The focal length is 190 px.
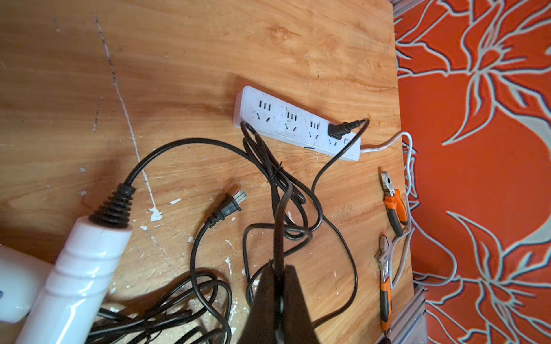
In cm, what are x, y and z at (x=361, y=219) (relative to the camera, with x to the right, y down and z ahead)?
(17.2, 8.9, 39.1)

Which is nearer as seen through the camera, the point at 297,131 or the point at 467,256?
the point at 297,131

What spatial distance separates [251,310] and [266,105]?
8.19 inches

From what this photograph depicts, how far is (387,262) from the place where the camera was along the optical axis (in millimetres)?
420

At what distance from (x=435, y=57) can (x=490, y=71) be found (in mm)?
116

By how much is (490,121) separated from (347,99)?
0.331m

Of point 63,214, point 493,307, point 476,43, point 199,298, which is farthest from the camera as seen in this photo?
point 493,307

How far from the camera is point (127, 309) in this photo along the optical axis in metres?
0.186

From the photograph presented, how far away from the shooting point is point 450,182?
484mm

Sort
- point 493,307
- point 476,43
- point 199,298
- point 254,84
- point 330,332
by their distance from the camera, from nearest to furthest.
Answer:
point 199,298, point 254,84, point 330,332, point 476,43, point 493,307

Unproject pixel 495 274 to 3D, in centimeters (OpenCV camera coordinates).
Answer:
(50.0, 21.9, 43.9)

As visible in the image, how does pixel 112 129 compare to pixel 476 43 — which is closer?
pixel 112 129

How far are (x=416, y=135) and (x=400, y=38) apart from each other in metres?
0.259

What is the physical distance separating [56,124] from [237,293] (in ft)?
0.773

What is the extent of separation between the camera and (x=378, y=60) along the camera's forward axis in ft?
1.418

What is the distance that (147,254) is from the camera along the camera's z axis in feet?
0.635

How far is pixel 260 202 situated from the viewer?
264 mm

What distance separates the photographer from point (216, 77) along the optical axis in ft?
0.754

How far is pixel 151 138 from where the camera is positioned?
0.194 metres

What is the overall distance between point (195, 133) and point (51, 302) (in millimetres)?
157

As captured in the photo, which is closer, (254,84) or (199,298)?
(199,298)

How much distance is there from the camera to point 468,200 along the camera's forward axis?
1.507 ft

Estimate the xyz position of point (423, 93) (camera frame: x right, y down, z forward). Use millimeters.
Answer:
(392, -194, 502)
